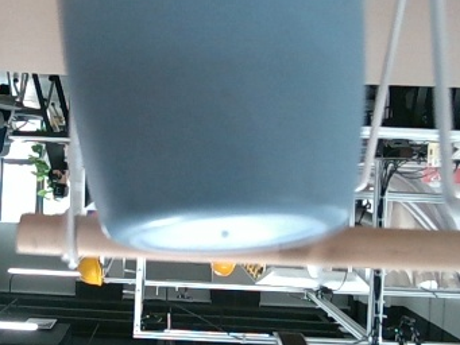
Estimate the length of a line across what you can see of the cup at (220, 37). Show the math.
True size ≈ 5.6 cm
Edge pixels: (64, 48), (363, 28)
Apparent size = √((363 - 64)² + (48 - 28)²) = 300 px
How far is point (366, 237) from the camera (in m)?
0.163
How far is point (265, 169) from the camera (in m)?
0.086
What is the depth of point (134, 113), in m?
0.090
